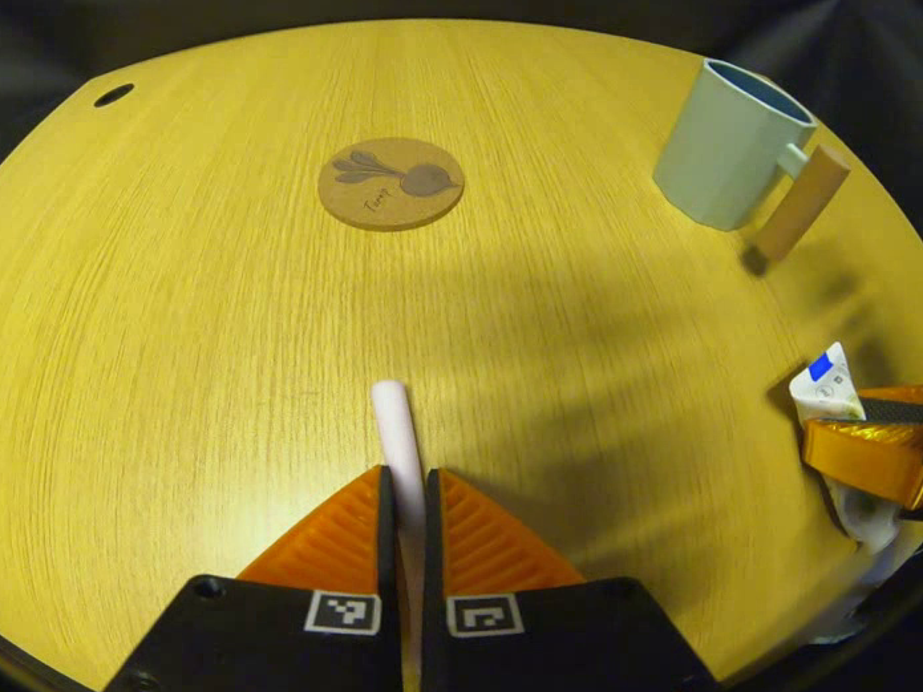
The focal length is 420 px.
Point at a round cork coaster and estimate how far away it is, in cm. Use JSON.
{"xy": [391, 183], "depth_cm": 20.7}
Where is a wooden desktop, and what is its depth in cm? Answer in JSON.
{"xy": [164, 330], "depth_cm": 16.6}
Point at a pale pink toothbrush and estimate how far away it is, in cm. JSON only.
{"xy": [395, 429], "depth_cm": 14.1}
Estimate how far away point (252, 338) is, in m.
0.164
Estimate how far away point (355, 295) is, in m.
0.176
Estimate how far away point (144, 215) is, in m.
0.212
